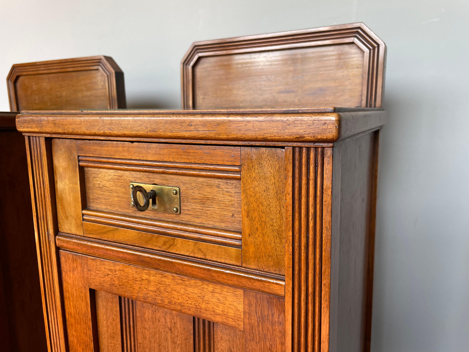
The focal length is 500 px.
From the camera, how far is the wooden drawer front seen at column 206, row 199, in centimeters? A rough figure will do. ~56 centimeters
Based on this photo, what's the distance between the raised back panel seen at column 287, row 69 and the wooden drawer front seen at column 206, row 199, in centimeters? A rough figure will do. ~35 centimeters
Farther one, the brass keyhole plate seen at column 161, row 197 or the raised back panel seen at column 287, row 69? The raised back panel
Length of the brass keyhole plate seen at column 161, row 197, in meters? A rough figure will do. ~0.06 meters
